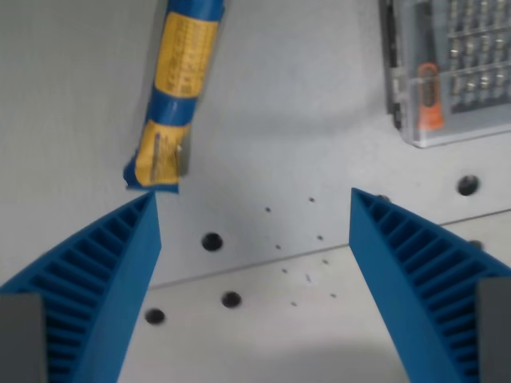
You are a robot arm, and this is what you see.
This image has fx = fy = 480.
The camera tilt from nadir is 26°.
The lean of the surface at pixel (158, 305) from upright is 90°.
